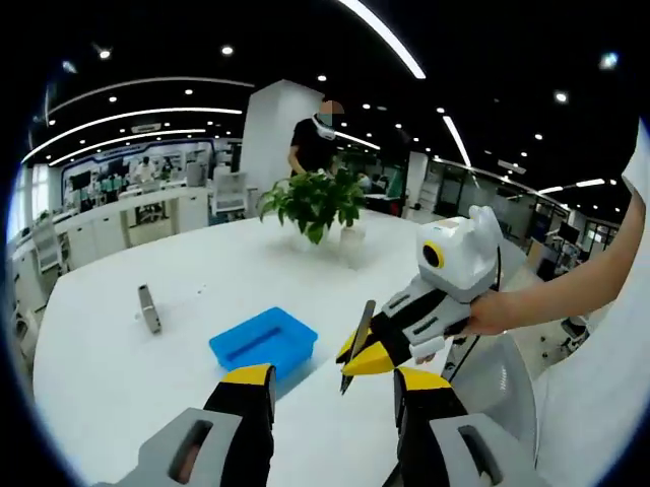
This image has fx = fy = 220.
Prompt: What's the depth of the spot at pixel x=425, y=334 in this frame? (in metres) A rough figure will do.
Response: I'd say 0.17 m.

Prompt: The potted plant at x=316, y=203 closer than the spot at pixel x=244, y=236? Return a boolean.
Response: True

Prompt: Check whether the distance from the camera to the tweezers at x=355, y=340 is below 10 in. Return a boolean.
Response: True

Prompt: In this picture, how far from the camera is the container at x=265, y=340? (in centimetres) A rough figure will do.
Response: Roughly 40 cm from the viewpoint.

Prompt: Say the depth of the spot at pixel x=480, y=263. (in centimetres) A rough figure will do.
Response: The spot at pixel x=480, y=263 sits about 15 cm away.

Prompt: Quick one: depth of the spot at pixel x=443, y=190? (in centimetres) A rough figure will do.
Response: I'd say 519 cm.

